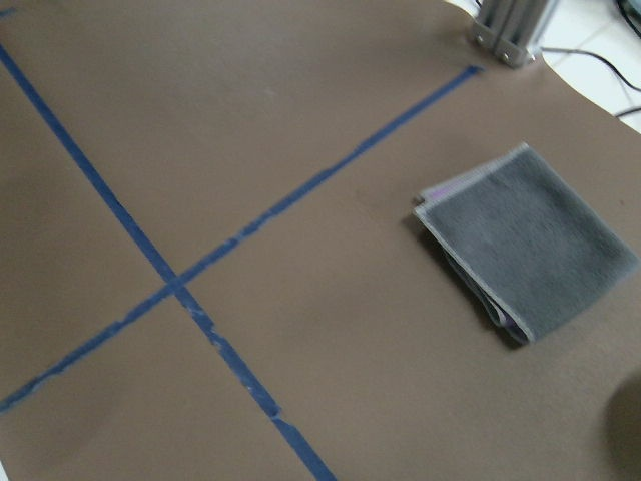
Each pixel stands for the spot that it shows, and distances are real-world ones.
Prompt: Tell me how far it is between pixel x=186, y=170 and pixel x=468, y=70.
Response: 0.289 m

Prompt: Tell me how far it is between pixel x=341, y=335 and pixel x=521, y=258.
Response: 0.150 m

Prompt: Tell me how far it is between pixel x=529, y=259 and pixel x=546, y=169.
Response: 0.087 m

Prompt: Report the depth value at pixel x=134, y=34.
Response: 0.483 m

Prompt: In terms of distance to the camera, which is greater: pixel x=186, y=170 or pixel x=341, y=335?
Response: Pixel x=186, y=170

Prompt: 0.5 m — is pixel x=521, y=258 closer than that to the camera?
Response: Yes

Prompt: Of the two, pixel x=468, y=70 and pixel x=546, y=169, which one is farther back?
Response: Pixel x=468, y=70

